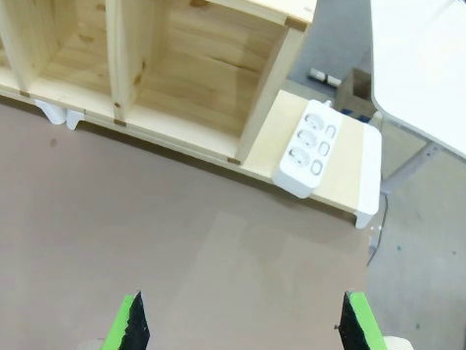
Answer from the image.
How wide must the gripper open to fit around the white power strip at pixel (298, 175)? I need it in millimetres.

Roughly 69 millimetres.

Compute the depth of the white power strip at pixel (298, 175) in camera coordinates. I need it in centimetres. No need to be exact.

Roughly 53 centimetres.

